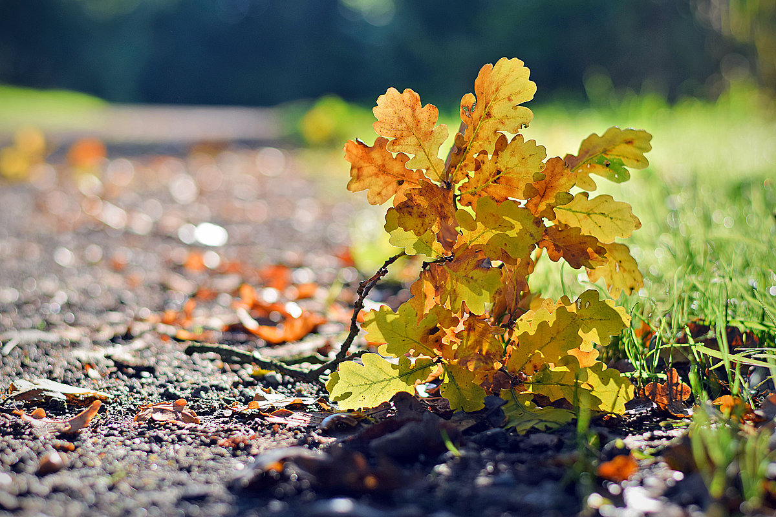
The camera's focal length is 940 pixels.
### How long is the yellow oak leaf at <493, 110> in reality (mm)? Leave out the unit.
87

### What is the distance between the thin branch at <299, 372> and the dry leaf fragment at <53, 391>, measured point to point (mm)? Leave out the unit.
176

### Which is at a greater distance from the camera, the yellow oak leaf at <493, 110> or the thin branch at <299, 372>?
thin branch

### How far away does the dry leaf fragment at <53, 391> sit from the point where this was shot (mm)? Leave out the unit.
672

